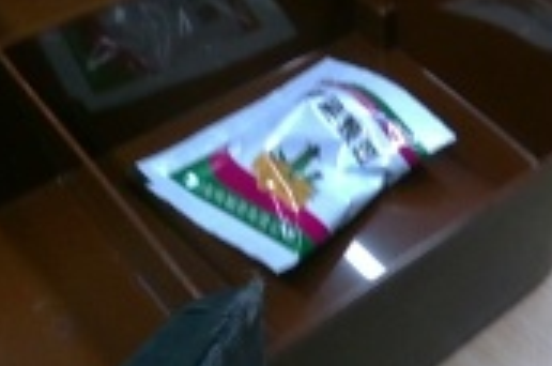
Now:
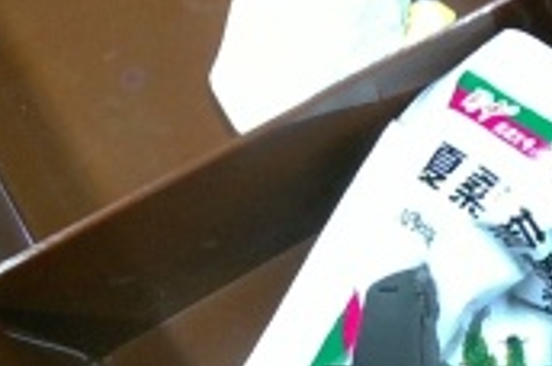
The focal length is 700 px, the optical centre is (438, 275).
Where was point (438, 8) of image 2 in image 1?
hidden
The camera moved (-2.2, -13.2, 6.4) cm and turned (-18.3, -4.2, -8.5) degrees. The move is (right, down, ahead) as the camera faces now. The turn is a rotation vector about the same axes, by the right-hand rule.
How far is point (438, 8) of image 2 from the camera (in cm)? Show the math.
In image 1: hidden, so can't triangulate
Depth by eye: about 16.4 cm
